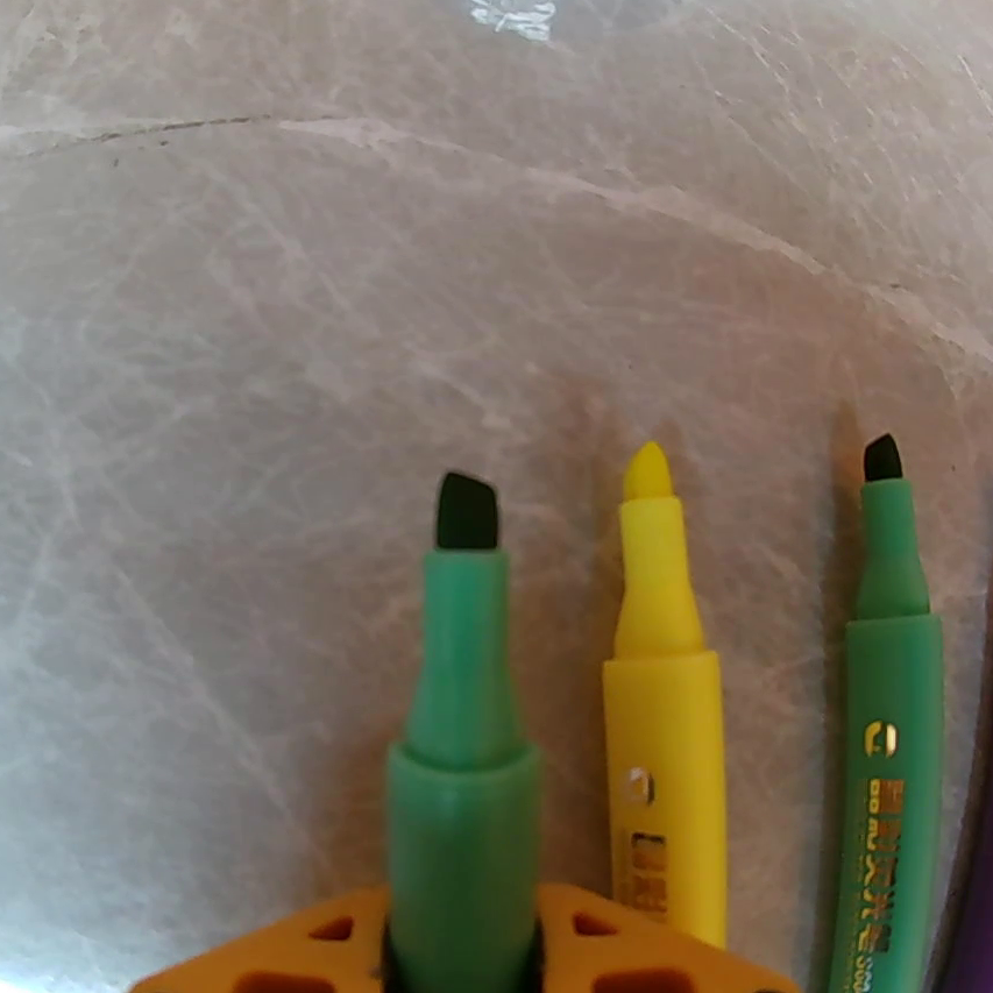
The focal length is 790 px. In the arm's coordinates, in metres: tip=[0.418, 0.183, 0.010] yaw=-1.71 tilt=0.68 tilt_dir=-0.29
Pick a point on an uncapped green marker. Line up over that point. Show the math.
Uncapped green marker: pixel (460, 786)
Where the gripper would land: (458, 894)
Error right in the picture: about -0.004 m
Error up in the picture: about 0.020 m
Picture right, in the arm's axes = (cos(yaw), sin(yaw)) = (cos(-1.71), sin(-1.71)) = (-0.139, -0.990)
Picture up, in the arm's axes = (-sin(yaw), cos(yaw)) = (0.990, -0.139)
Move = error right * picture right + error up * picture up = -0.004 * (-0.139, -0.990) + 0.020 * (0.990, -0.139) = (0.020, 0.001) m
New position = tip + move = (0.418, 0.183) + (0.020, 0.001) = (0.438, 0.184) m
Length of the move = sqrt(0.020^2 + 0.001^2) = 0.02002 m
Already lined up (within 0.02 m)? 0.02002 >= 0.02, so no
